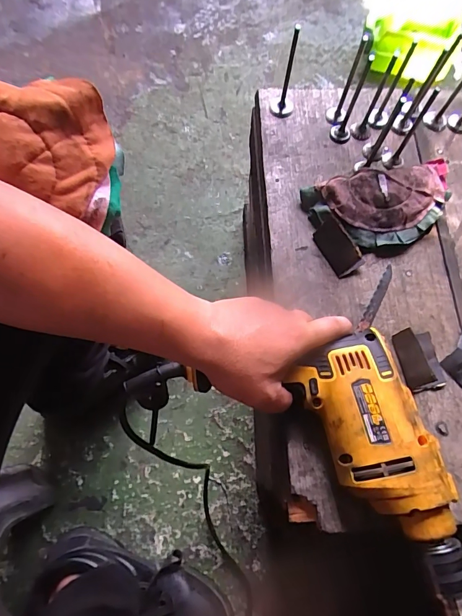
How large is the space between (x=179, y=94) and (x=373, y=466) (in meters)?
0.847

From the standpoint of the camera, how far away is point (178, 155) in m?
0.834

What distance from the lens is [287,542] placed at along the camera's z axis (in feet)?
2.038

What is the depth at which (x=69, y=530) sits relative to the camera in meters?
0.606

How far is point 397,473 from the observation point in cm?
31.7

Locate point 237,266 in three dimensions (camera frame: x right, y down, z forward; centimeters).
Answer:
(1.2, -7.9, 75.3)

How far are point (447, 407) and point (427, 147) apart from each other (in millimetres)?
327

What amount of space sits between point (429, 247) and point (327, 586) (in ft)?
1.690

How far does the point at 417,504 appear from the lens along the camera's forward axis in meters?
0.309

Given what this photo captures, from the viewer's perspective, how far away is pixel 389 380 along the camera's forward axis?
344mm

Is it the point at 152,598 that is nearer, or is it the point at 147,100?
the point at 152,598

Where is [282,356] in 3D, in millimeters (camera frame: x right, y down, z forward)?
(43, 41, 333)

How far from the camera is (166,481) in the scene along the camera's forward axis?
25.18 inches

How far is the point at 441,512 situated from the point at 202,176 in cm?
70.7

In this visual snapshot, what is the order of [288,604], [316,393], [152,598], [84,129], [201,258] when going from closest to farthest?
[84,129], [316,393], [152,598], [288,604], [201,258]

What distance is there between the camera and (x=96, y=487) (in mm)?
632

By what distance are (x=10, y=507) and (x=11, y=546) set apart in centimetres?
13.8

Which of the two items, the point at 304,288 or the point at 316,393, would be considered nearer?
the point at 316,393

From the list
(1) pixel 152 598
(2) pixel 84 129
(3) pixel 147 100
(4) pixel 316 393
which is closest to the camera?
(2) pixel 84 129

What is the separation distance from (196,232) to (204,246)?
3.7 centimetres

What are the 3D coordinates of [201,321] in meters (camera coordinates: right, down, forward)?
(-0.023, 0.011, 0.307)

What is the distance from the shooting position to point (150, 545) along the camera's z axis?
608 mm

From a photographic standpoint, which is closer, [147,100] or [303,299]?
[303,299]
